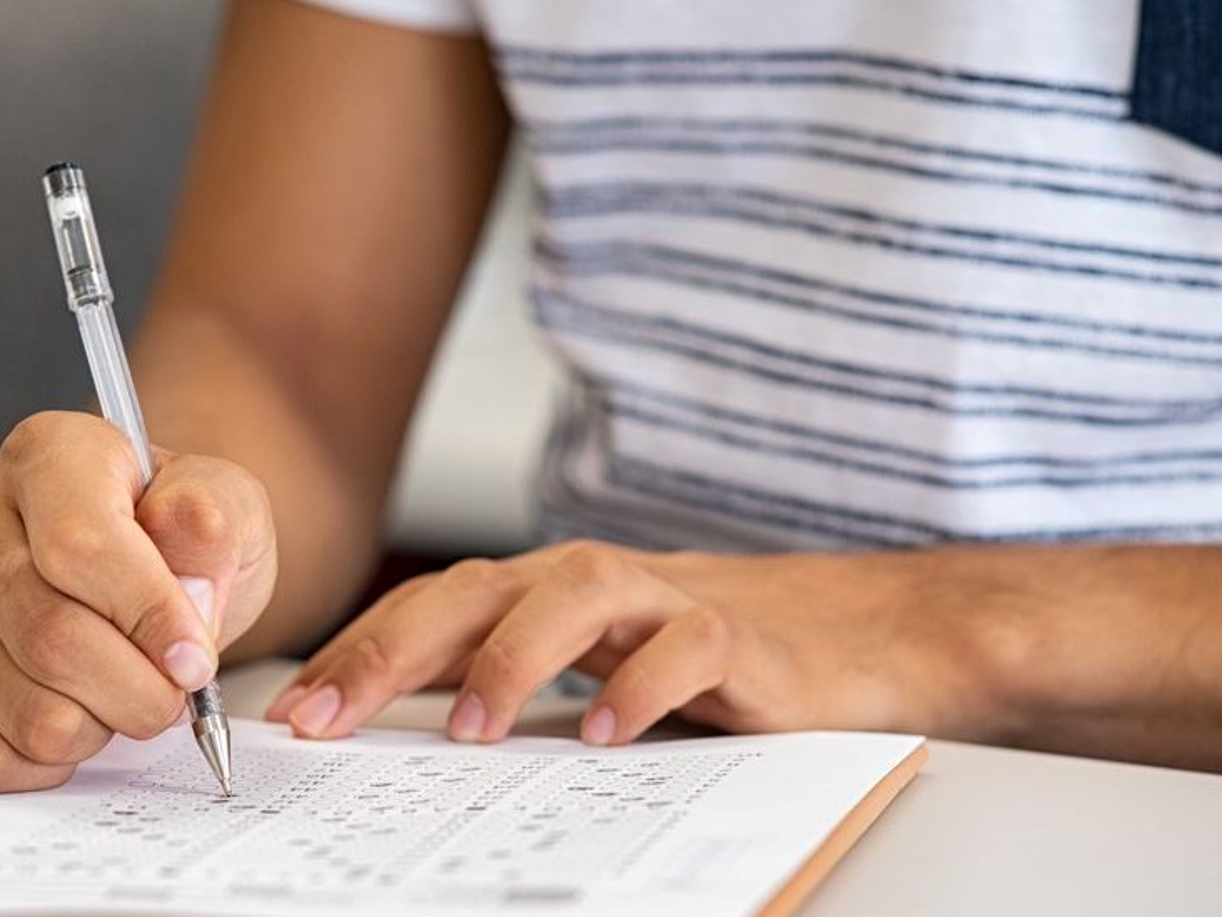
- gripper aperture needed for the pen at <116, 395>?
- 0.8 cm
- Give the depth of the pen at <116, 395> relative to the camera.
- 81.3 cm
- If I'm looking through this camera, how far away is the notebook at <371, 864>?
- 71.3 cm
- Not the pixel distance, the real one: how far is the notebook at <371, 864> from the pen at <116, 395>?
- 15.4 cm
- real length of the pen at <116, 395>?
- 15.4 cm
